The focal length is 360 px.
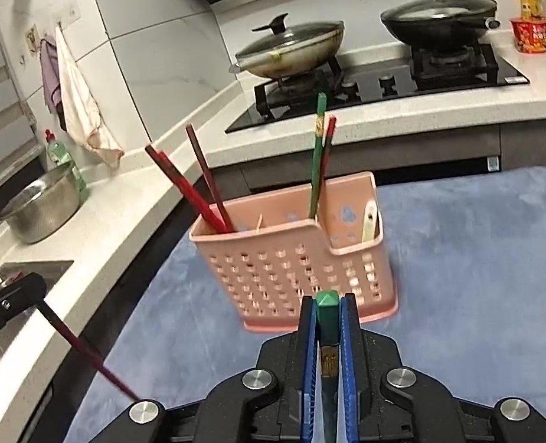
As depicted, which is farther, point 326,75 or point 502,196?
point 326,75

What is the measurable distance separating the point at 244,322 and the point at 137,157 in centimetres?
66.9

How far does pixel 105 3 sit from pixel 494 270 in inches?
39.16

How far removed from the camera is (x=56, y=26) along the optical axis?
77.1cm

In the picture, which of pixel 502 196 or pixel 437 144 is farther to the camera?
pixel 437 144

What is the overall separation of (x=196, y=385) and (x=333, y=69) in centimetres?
95.6

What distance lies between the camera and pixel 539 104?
0.55 m

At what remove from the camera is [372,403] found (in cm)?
7.2

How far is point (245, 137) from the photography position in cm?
86.5

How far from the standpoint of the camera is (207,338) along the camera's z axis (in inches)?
17.75

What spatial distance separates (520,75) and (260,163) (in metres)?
0.65

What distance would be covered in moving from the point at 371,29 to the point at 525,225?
966 millimetres

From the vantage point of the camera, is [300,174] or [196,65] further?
[196,65]

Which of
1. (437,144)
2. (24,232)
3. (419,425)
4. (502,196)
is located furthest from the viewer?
(24,232)

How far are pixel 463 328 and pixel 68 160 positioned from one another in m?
1.13

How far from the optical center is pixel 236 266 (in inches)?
14.49

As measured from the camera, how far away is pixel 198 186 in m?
0.87

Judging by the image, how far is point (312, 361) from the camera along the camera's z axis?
0.09m

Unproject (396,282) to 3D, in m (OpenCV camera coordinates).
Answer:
(0.144, 0.072, 0.409)

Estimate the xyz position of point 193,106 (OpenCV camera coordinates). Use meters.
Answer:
(-0.255, -0.355, 1.090)

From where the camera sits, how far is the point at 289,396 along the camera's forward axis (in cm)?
7.7

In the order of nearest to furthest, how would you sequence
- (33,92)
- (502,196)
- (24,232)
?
1. (502,196)
2. (24,232)
3. (33,92)

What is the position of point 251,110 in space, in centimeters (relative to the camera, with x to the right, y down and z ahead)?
(-6.9, -32.4, 103.7)
